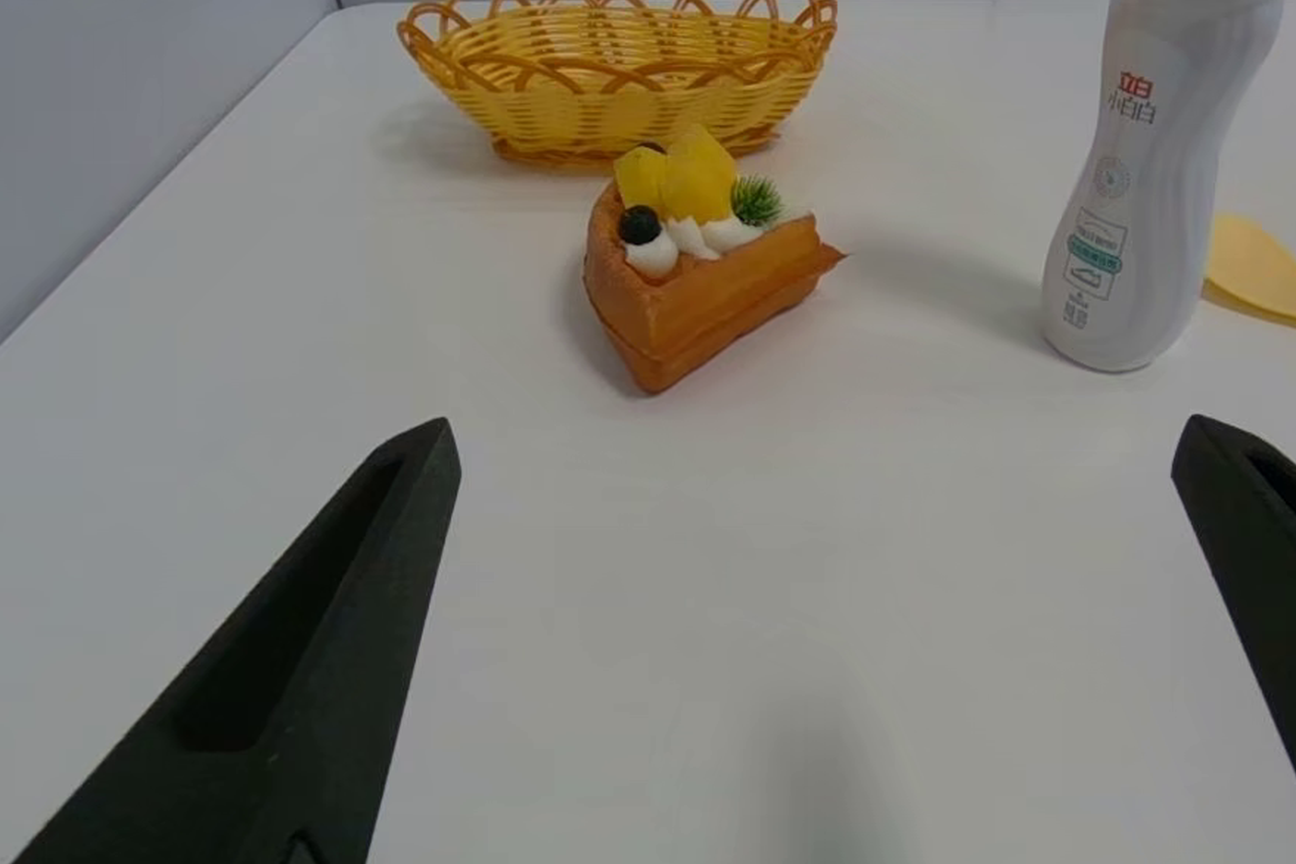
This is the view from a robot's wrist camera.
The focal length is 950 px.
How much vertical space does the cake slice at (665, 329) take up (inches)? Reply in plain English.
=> As it sits, the cake slice at (665, 329) is 1.3 inches tall.
